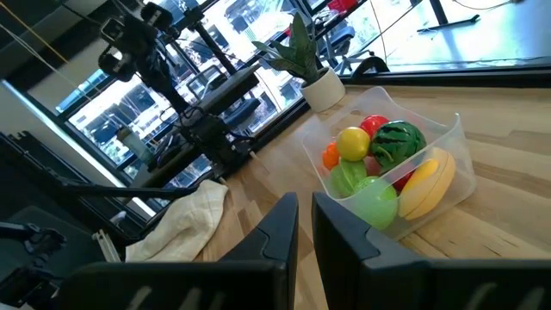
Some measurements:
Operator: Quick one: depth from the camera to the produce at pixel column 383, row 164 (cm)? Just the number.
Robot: 31.8
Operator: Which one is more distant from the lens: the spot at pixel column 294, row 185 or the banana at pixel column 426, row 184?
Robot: spot at pixel column 294, row 185
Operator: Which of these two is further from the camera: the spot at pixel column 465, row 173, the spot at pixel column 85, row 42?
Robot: spot at pixel column 85, row 42
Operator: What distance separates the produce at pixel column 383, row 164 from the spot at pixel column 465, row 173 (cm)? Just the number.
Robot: 7.9
